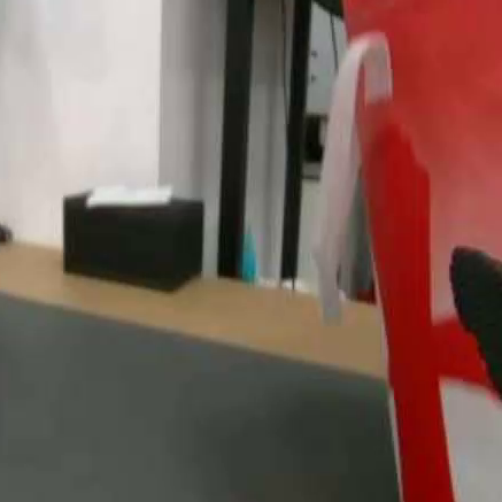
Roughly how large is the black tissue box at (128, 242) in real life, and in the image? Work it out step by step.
True size ≈ 22.8 cm
Edge pixels: (63, 238), (202, 247)
Size in the image = √((202 − 63)² + (247 − 238)²) = 139 px
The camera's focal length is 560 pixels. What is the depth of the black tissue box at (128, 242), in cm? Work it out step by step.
Depth = focal length × true size ÷ size in the image = 560 × 22.8 ÷ 139 = 91.9 cm
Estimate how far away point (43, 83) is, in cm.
105.9
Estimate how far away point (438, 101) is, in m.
0.239
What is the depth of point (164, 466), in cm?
46.1
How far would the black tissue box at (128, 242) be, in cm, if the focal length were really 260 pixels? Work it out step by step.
Depth = focal length × true size ÷ size in the image = 260 × 22.8 ÷ 139 = 42.6 cm
